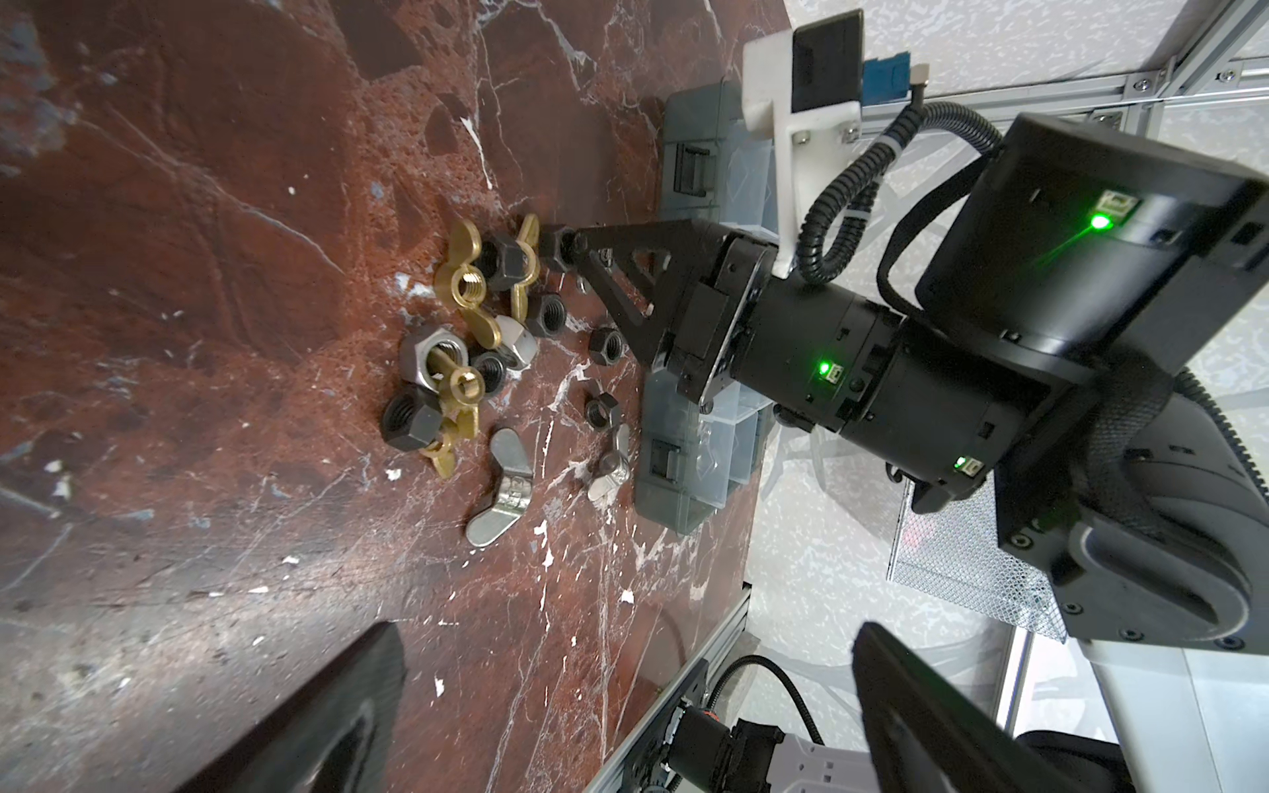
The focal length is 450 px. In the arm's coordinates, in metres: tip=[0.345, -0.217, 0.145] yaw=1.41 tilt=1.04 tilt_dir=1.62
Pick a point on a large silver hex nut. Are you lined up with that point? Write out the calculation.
Large silver hex nut: at (517, 348)
Where the gripper would land if lowered vertically: (321, 490)
Error right in the picture ≈ 0.074 m
Error up in the picture ≈ 0.038 m
Picture right, in the arm's axes = (cos(yaw), sin(yaw)) = (cos(1.41), sin(1.41)) = (0.160, 0.987)
Picture up, in the arm's axes = (-sin(yaw), cos(yaw)) = (-0.987, 0.160)
Move = error right × picture right + error up × picture up = 0.074 × (0.160, 0.987) + 0.038 × (-0.987, 0.160) = (-0.026, 0.079) m
Target = tip + move = (0.345, -0.217) + (-0.026, 0.079) = (0.319, -0.138) m
Distance to move = √((-0.026)² + 0.079²) = 0.083 m
Lined up (within 0.02 m)? 0.083 ≥ 0.02, so no
